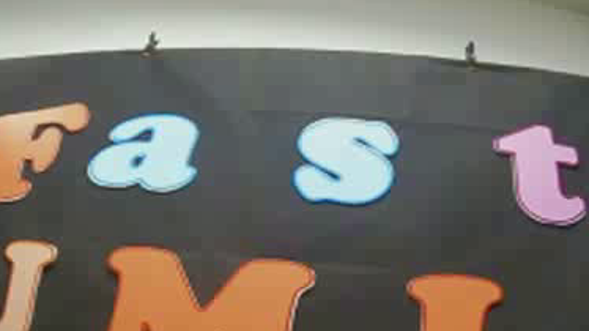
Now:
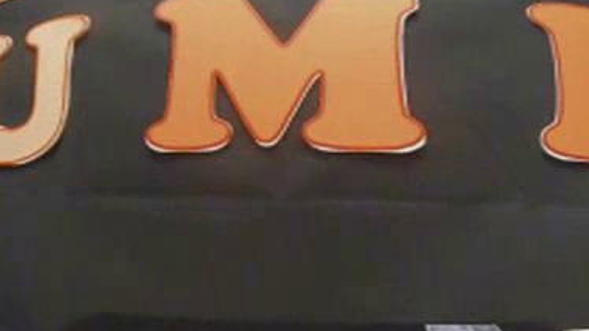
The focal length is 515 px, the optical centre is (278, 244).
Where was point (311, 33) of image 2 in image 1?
[223, 302]
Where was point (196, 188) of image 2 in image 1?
out of view
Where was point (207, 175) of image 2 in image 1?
out of view
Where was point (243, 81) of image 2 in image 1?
out of view
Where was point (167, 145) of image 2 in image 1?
out of view
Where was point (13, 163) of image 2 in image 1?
out of view
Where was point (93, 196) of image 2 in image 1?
out of view
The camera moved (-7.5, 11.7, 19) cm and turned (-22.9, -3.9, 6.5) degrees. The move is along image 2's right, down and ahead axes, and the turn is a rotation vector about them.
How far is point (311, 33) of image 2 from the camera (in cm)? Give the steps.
Same point in image 1: (223, 302)
Lens distortion: too large to triangulate
Depth by eye ≈ 75.7 cm
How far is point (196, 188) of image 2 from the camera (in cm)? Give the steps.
Same point in image 1: out of view, so can't triangulate
Depth by eye ≈ 81.7 cm
